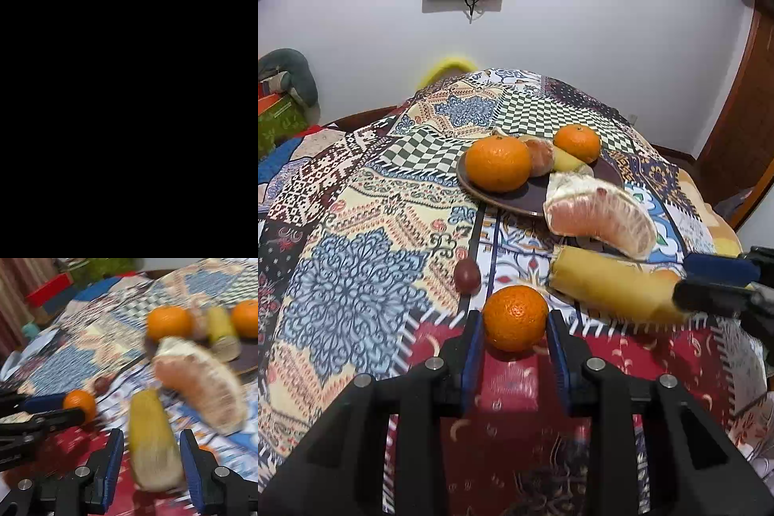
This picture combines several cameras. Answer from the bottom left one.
Operator: depth from camera for the small orange at (80,403)
(in centimeters)
Robot: Around 18.7 cm.
Operator: depth from camera for pixel (223,294)
(in centimeters)
Robot: Around 34.8 cm.
Operator: depth from camera for pixel (105,483)
(in centimeters)
Robot: Around 7.4 cm.
Operator: depth from camera for pixel (176,463)
(in centimeters)
Robot: Around 11.9 cm.
Operator: depth from camera for pixel (156,483)
(in centimeters)
Robot: Around 11.8 cm.
Operator: depth from camera for pixel (212,499)
(in centimeters)
Robot: Around 6.1 cm.
Operator: Check whether the distance from the camera to pixel (84,411) exceeds 30 cm. (Y/N)
Robot: N.
Operator: Say the depth of pixel (214,343). (in centimeters)
Robot: Around 21.0 cm.
